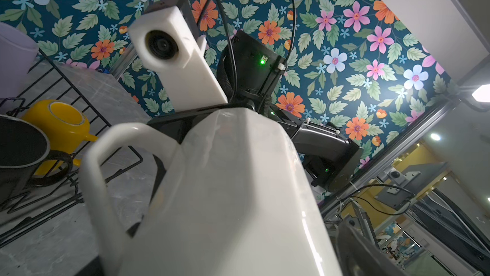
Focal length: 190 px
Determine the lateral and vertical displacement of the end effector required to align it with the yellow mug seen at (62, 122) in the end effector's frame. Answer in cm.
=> left: 28.0 cm; down: 4.4 cm
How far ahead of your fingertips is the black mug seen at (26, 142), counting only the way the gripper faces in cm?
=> 15.0 cm
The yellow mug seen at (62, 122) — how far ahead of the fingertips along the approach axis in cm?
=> 21.2 cm
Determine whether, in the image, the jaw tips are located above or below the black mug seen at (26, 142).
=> below
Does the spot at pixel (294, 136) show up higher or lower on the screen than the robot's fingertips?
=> higher
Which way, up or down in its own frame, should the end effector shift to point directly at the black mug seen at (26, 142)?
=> down
